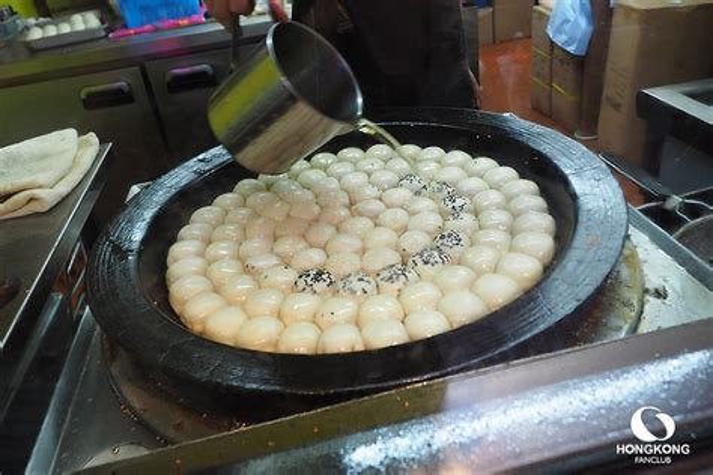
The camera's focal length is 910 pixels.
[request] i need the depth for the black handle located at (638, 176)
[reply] 114.1 centimeters
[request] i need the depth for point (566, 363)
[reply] 69.9 centimeters
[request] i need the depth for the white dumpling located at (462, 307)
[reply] 99.5 centimeters
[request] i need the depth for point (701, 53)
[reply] 109.3 centimeters
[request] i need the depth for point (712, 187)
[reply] 117.6 centimeters
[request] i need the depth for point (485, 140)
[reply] 128.4 centimeters
